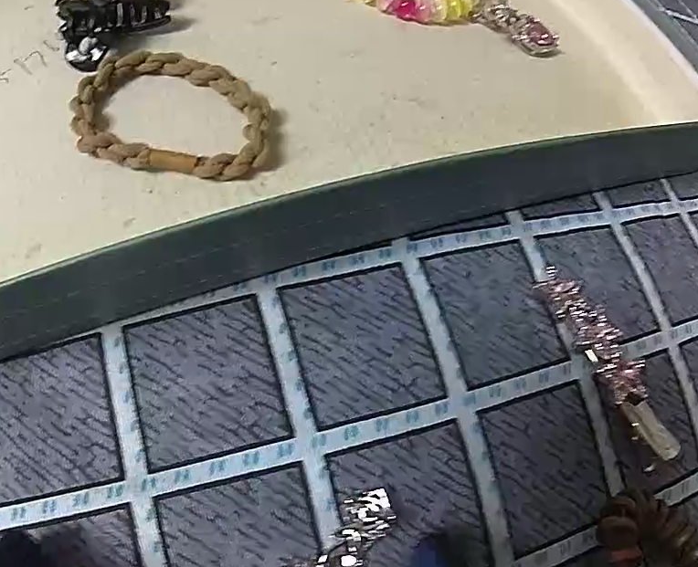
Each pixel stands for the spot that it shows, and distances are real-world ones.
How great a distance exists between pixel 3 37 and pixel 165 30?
6.4cm

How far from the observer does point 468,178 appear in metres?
0.14

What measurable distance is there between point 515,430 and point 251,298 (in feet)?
0.24

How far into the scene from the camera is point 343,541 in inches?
4.51

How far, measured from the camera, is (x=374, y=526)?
11.7cm

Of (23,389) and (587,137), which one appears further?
(587,137)

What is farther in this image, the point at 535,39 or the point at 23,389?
the point at 535,39

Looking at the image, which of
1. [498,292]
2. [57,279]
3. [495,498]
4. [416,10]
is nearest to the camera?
[57,279]

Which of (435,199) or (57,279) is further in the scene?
(435,199)

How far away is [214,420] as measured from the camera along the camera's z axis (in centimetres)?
12.2

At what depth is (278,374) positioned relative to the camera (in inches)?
5.10

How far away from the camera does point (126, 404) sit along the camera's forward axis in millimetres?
120

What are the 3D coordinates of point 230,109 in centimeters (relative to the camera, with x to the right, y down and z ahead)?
(-3.3, -5.3, 16.2)

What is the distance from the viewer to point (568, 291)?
5.97 inches

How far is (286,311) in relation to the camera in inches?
5.39

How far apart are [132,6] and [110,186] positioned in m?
0.07

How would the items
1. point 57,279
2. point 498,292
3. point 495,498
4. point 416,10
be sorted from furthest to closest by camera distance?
point 416,10
point 498,292
point 495,498
point 57,279

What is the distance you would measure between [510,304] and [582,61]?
0.427 feet

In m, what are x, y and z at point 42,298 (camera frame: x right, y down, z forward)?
(-0.062, 0.001, 0.104)

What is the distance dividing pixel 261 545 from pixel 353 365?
1.85 inches

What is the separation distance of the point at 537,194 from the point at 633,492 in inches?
3.40

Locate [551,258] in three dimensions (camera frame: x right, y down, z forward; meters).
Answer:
(0.060, -0.009, 0.160)

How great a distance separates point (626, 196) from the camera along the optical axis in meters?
0.18
